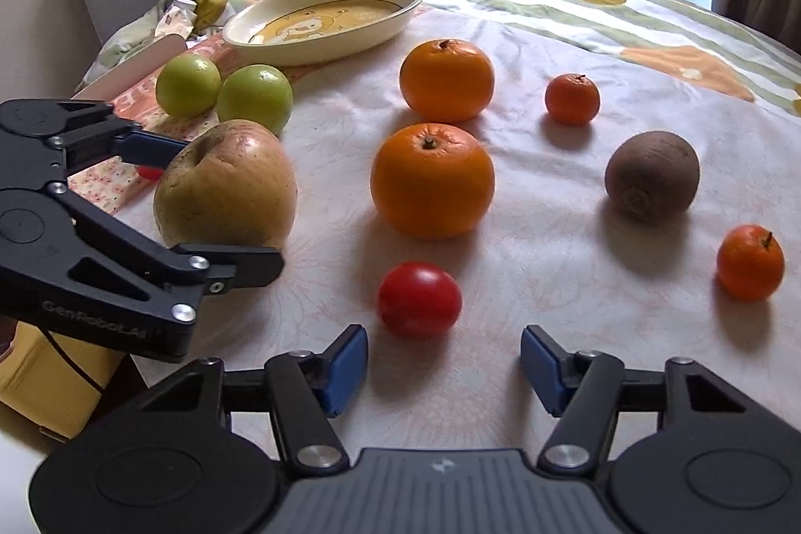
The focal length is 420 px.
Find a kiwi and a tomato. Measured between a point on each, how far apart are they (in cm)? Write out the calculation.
Kiwi: pixel (654, 170), depth ~ 18.8 cm
Tomato: pixel (418, 300), depth ~ 15.7 cm
Gap across the image ~ 12.7 cm
Depth gap = 18.8 - 15.7 = 3.1 cm
Distance = sqrt(gap across the image**2 + depth gap**2) = sqrt(12.7**2 + 3.1**2) = 13.1 cm
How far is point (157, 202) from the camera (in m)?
0.159
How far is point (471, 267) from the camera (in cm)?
19.3
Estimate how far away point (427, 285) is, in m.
0.159
